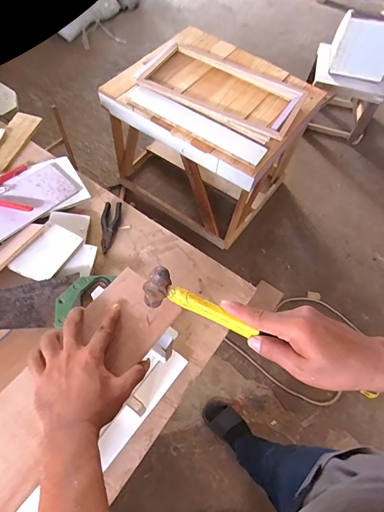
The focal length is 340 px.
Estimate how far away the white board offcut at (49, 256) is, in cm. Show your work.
Endpoints: (24, 276), (70, 231)
Physical span ≈ 14.8 cm
Span in pixels = √((70 − 24)² + (276 − 231)²) = 64 px
Distance = focal length × physical span / span in pixels = 340 × 14.8 / 64 = 78.6 cm
